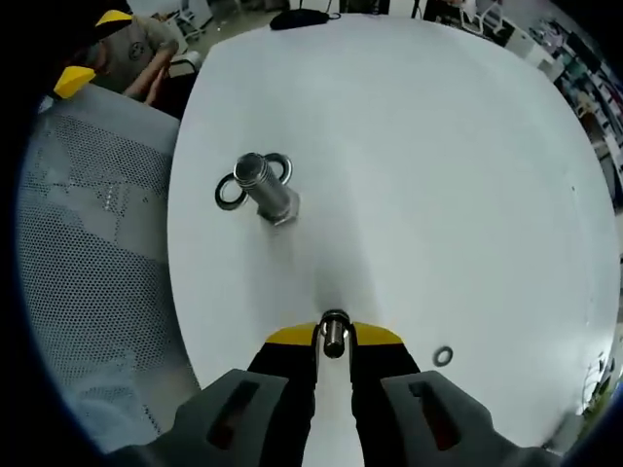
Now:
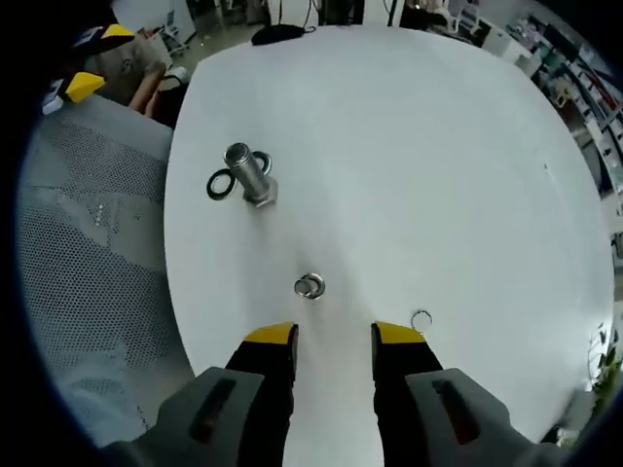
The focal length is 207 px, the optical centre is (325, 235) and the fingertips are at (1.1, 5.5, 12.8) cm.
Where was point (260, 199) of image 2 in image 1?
[278, 217]
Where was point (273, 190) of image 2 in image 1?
[293, 204]
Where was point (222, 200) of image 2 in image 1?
[232, 211]
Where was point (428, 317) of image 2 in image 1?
[449, 353]
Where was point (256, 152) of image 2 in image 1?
[272, 154]
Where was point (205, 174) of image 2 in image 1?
[213, 176]
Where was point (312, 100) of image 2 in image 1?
[338, 95]
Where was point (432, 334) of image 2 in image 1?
[451, 368]
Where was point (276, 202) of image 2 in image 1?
[298, 218]
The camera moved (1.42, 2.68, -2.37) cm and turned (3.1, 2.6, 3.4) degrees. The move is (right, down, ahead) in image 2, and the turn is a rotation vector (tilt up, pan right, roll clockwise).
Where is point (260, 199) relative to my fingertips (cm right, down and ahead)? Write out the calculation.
Same point in image 1: (278, 217)
Lens distortion: small
Corrected for the turn = (278, 217) rotated by (-3.1, -2.6, -3.4) degrees = (268, 231)
Disparity in y = 231 - 199 = 32 px
Pixels from centre = 231 - 235 = -4 px
Depth = (focal length * move down - pixels from centre * move ahead) / disparity = (207 * 2.68 - (-4) * (-2.37)) / 32 = (554.76 - 9.48) / 32 = 545.28 / 32 = 17.0 cm
Right of the camera ≈ -5.6 cm
Down from the camera ≈ -3.0 cm
Offset = (right, down, depth) - fingertips = (-5.6, -3.0, 17.0) - (1.1, 5.5, 12.8) = (-6.7, -8.5, 4.2) cm
Between the fingers? no
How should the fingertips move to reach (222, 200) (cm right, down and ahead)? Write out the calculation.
Same point in image 1: (232, 211)
Lens distortion: small
Corrected for the turn = (232, 211) rotated by (-3.1, -2.6, -3.4) degrees = (220, 228)
Disparity in y = 228 - 200 = 28 px
Pixels from centre = 228 - 235 = -7 px
Depth = (focal length * move down - pixels from centre * move ahead) / disparity = (207 * 2.68 - (-7) * (-2.37)) / 28 = (554.76 - 16.59) / 28 = 538.17 / 28 = 19.2 cm
Right of the camera ≈ -10.5 cm
Down from the camera ≈ -3.5 cm
Offset = (right, down, depth) - fingertips = (-10.5, -3.5, 19.2) - (1.1, 5.5, 12.8) = (-11.6, -9.0, 6.4) cm
Between the fingers? no
